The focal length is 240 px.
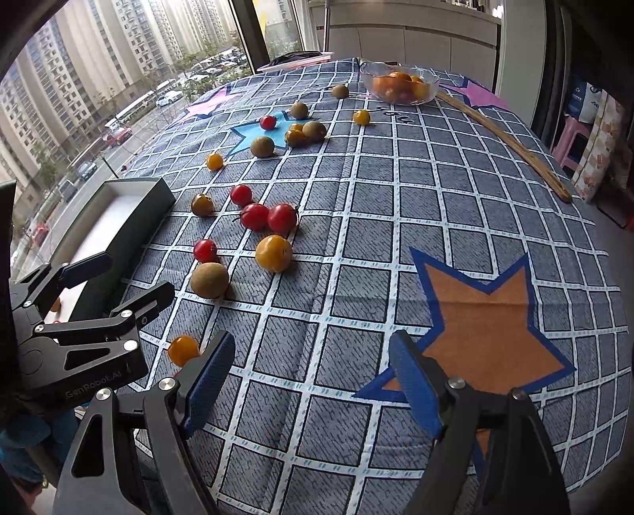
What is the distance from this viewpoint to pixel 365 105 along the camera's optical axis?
0.948 ft

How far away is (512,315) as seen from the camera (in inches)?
4.56

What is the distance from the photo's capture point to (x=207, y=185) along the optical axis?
0.797 ft

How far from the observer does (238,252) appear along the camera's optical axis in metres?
0.183

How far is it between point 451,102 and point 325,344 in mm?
405

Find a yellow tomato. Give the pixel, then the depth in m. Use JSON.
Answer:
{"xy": [183, 350], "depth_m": 0.132}

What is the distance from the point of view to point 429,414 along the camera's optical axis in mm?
62

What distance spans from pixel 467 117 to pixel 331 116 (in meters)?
0.210

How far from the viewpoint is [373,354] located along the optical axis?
0.418 feet

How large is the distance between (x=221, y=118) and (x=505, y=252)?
45.2 cm

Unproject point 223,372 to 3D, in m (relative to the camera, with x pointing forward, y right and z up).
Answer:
(0.089, -0.036, -0.043)

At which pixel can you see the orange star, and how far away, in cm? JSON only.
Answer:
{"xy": [487, 329], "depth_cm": 11.7}

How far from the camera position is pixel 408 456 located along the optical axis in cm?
9.0

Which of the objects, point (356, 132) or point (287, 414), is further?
point (356, 132)

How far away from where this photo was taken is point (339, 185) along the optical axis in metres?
0.202

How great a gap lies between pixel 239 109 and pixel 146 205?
263 mm

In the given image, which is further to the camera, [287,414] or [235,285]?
[235,285]

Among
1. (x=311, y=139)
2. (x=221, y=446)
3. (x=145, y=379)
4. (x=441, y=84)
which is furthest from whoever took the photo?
(x=441, y=84)

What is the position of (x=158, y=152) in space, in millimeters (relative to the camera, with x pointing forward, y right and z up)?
(349, -284, 219)
